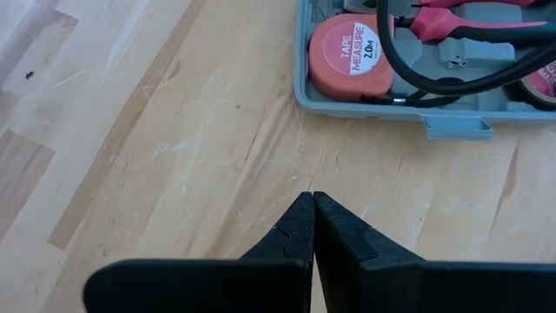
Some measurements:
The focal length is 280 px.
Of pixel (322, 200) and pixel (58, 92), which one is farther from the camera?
pixel (58, 92)
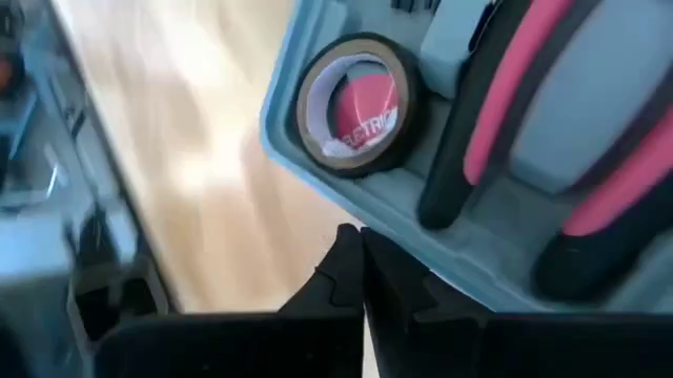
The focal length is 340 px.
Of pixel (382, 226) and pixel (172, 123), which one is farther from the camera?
pixel (172, 123)
